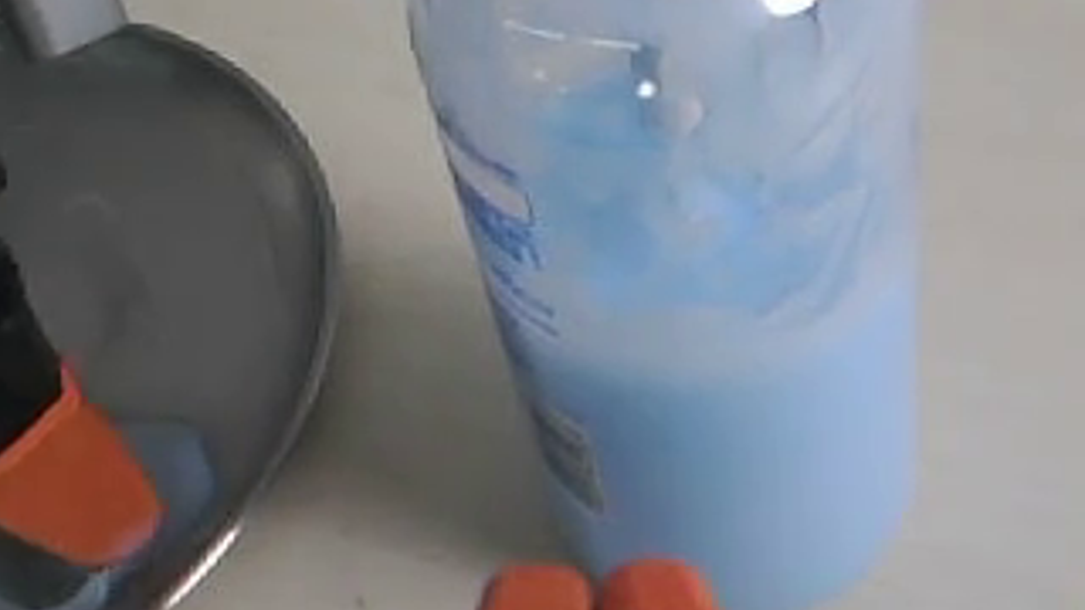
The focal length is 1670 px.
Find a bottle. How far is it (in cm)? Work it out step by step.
Pixel: (679, 232)
Edge pixels: (415, 54), (917, 54)
Apparent span = 917 - 415 = 502 px
True span ≈ 8.3 cm
Depth = focal length * true span / apparent span = 1670 * 8.3 / 502 = 27.6 cm
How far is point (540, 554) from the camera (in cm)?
40.4
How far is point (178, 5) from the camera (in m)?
0.551
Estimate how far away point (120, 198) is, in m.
0.493
